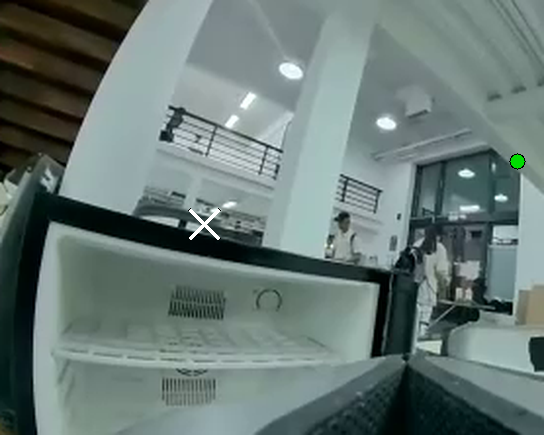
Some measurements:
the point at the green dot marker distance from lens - 2.24m
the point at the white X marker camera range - 1.55m
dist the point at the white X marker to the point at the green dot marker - 2.90m
